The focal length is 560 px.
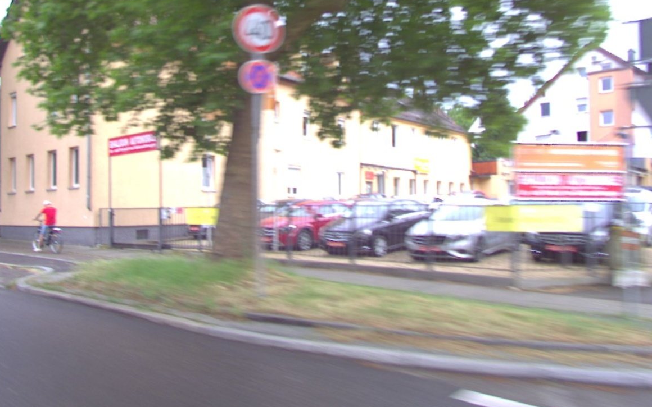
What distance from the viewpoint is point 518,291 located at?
1091cm

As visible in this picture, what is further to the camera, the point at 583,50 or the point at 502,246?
the point at 502,246

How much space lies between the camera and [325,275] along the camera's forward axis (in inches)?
513

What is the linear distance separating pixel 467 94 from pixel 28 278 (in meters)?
9.32

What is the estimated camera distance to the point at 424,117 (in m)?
10.6

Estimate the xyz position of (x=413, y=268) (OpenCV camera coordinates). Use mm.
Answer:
(2016, 1452, 13259)

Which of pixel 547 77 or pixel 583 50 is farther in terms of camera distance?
pixel 547 77

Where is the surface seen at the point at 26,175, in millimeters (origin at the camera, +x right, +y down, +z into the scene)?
(-13387, -1190, 24145)

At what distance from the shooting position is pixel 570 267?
12.5m

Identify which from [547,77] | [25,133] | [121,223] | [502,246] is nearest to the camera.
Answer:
[547,77]

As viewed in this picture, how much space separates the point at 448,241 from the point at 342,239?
2.94 meters

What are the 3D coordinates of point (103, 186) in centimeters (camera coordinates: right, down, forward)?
(-847, -61, 2076)

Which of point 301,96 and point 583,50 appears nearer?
point 583,50

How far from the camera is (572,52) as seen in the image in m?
8.60

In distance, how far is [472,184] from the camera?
4810 centimetres

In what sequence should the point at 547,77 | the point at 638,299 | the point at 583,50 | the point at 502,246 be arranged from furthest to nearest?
the point at 502,246 → the point at 638,299 → the point at 547,77 → the point at 583,50

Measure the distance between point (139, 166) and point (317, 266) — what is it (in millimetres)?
11175

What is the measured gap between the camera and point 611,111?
46144mm

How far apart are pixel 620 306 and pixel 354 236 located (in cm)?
668

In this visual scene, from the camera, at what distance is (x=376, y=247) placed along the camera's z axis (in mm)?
15135

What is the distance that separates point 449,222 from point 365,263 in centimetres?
294

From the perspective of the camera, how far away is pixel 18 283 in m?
9.93

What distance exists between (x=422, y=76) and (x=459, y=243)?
13.1ft
